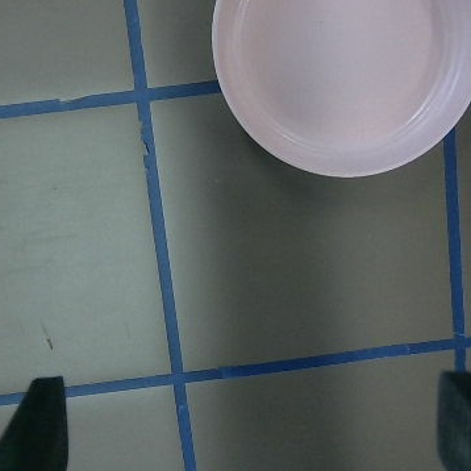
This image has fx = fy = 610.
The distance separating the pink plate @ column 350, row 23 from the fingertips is 36.5cm.
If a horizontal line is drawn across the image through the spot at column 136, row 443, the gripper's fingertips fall above it.
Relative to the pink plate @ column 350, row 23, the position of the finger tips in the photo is lower.
